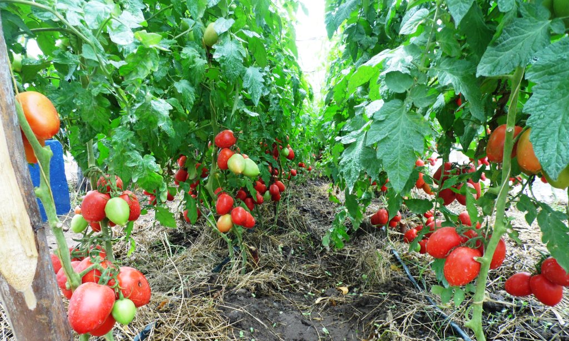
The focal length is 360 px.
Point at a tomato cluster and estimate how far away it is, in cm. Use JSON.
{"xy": [101, 291], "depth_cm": 52.6}
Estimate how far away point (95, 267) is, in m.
0.562
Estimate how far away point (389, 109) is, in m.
0.564
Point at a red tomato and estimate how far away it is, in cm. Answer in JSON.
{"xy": [90, 307], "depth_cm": 50.7}
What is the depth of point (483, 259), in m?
0.535
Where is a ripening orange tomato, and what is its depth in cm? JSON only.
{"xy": [39, 114], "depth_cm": 46.4}
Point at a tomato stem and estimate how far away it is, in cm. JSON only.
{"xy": [498, 212], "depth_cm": 53.5}
